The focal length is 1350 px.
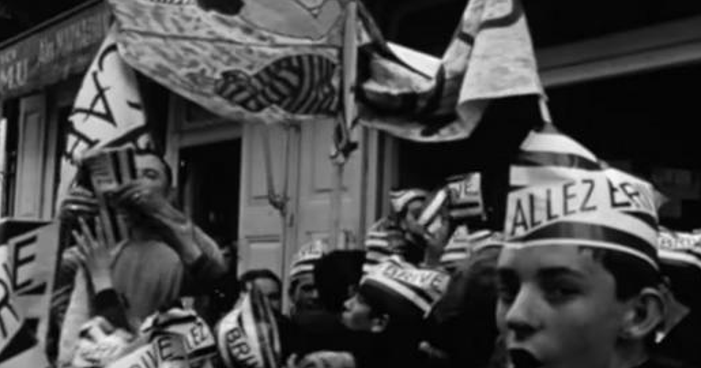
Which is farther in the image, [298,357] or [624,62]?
[624,62]

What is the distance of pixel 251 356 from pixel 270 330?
88mm

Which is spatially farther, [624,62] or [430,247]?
[624,62]

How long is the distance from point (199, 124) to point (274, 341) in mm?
6423

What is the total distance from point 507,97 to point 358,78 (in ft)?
2.57

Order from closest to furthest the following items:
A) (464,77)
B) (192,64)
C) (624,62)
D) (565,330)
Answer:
(565,330) → (464,77) → (192,64) → (624,62)

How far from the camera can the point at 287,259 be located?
814 cm

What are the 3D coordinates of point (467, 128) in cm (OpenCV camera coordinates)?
(28, -13, 331)

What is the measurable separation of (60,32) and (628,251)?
7940 mm

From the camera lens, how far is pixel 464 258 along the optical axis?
137 inches

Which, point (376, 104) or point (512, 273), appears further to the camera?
point (376, 104)

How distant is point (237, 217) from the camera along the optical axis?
9.34 m

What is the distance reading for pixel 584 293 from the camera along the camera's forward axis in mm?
2787

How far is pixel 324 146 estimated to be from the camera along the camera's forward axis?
795 cm

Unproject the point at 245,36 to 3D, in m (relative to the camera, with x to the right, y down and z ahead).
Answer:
(-0.32, -0.45, 4.10)

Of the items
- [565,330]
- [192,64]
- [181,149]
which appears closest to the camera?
[565,330]

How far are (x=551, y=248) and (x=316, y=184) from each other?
5.22 m

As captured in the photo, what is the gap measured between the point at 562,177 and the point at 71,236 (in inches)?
72.4

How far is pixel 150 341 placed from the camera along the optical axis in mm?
3762

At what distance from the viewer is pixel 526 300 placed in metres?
2.82

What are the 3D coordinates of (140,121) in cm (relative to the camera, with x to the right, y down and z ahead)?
(-66, -20, 425)

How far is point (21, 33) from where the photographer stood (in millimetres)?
12191

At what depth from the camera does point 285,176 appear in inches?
328
